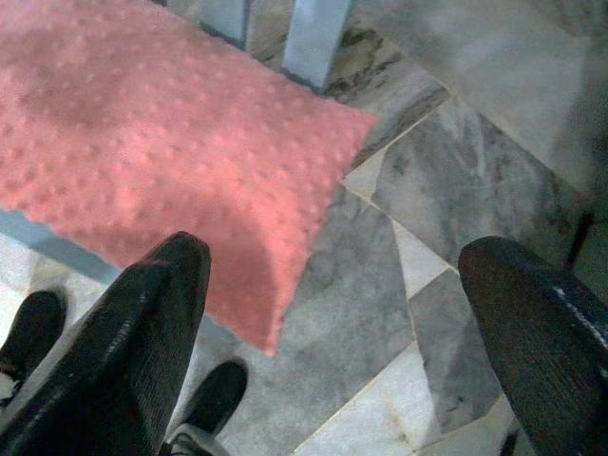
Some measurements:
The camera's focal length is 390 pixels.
Q: How far is the spot at pixel x=510, y=208 from where the picture was taken? A rough figure will do. Tell me briefly.
A: The spot at pixel x=510, y=208 appears at a camera distance of 740 millimetres.
Q: Answer this for the image: the spot at pixel x=238, y=307 closer to the camera than the spot at pixel x=382, y=104?
A: yes
Q: distance from camera to the spot at pixel x=371, y=156? A rough figure will do. Tell me briefly.
A: The spot at pixel x=371, y=156 has a depth from the camera of 714 millimetres.
